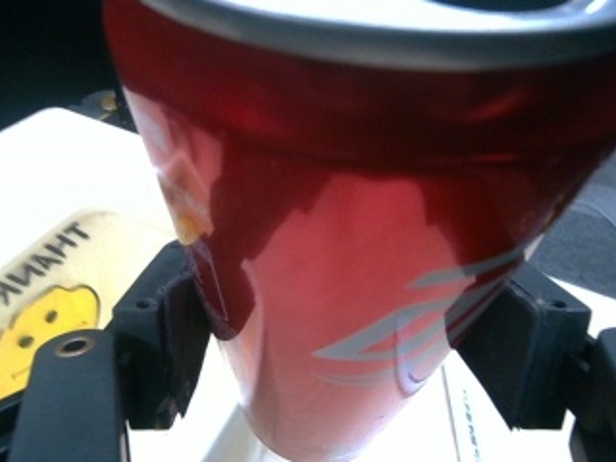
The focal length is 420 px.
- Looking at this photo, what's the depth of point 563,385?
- Somewhere near 74 mm.
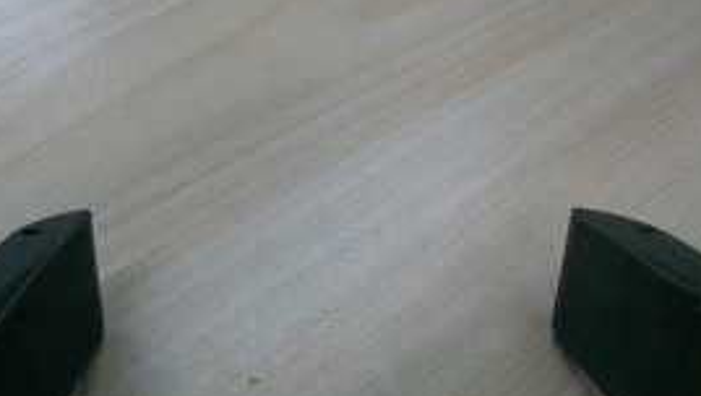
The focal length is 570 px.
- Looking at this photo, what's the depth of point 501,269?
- Somewhere near 117 mm.
